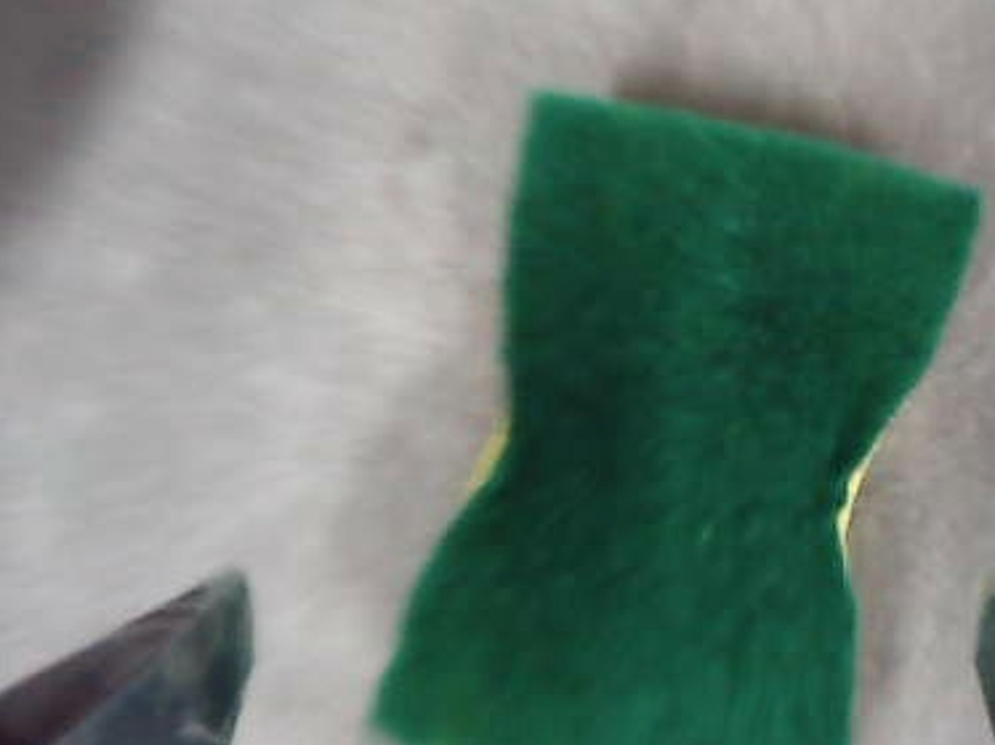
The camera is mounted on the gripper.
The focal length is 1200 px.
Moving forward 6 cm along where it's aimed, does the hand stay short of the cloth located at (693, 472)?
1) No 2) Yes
1) No

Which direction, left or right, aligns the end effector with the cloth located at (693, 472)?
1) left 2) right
2) right

